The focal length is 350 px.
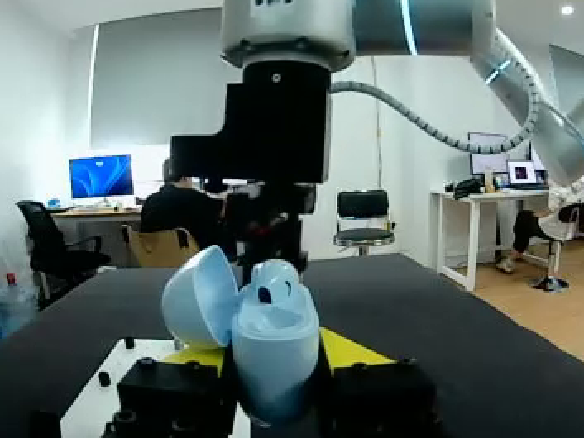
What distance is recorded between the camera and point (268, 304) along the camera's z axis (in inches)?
4.37

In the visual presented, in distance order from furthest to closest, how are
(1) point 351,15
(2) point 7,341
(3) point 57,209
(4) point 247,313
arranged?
(3) point 57,209, (2) point 7,341, (1) point 351,15, (4) point 247,313

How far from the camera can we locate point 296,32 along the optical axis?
180 millimetres

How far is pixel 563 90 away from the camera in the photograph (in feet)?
9.274

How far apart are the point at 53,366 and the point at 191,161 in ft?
0.962

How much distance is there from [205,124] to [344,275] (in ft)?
7.811

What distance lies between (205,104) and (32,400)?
273.8 centimetres

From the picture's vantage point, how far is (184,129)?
269.5 cm

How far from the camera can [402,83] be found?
2.779 m

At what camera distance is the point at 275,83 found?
201 millimetres

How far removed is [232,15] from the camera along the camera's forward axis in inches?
7.55

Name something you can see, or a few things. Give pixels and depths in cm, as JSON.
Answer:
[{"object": "case", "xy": [272, 329], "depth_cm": 10.3}]

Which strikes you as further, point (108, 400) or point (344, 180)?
point (344, 180)

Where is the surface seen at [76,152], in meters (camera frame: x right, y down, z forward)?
(-1.911, -0.571, 2.640)

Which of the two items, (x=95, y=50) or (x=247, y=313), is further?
(x=95, y=50)

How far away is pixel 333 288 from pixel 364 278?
0.239 feet

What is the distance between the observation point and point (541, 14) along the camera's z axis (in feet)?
7.270

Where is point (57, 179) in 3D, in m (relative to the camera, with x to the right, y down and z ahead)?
(-2.029, -0.321, 2.511)
